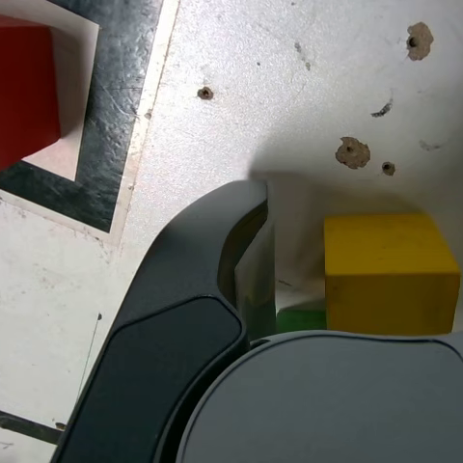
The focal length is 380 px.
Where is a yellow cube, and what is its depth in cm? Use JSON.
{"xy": [391, 274], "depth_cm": 11.0}
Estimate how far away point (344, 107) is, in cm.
12.6
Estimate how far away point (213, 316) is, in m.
0.073
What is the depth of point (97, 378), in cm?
6.5
